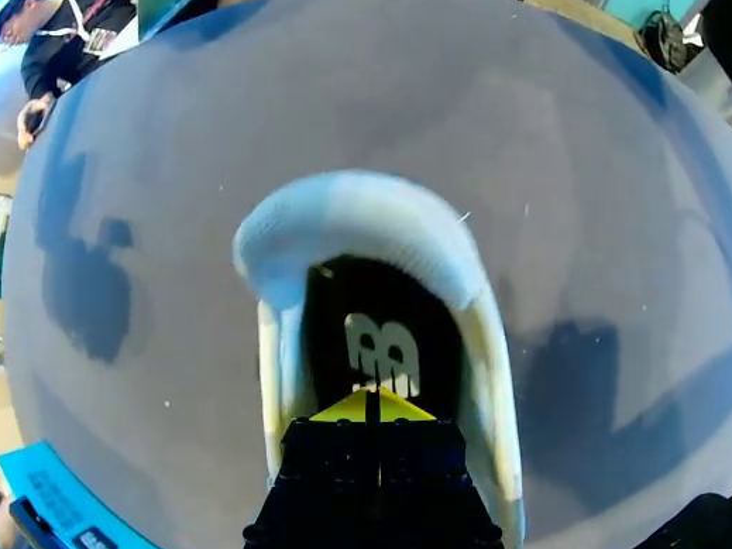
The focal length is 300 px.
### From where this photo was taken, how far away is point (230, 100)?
About 18.7 centimetres.

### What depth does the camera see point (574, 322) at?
14.7 centimetres, roughly.

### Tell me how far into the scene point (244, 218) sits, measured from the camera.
Point (244, 218) sits about 17.7 centimetres away.

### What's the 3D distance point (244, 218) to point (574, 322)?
21.6 centimetres

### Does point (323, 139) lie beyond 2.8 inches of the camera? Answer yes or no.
Yes.

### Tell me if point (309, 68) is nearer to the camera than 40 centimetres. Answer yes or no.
Yes.

